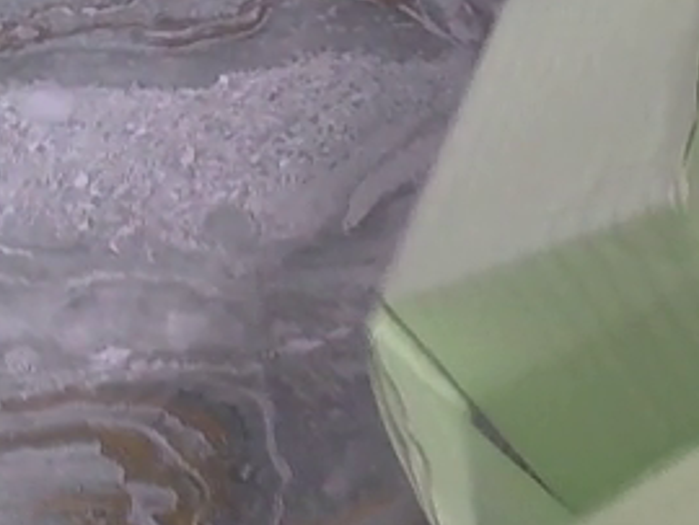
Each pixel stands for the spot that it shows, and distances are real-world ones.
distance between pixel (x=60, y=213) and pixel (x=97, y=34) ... 63 millimetres.
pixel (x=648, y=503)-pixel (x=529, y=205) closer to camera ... Pixel (x=648, y=503).
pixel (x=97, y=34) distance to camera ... 261 millimetres.
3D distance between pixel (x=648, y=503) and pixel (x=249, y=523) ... 105 millimetres.
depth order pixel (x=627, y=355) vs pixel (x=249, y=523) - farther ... Pixel (x=249, y=523).
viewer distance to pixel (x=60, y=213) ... 217 millimetres.
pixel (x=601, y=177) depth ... 102 millimetres.
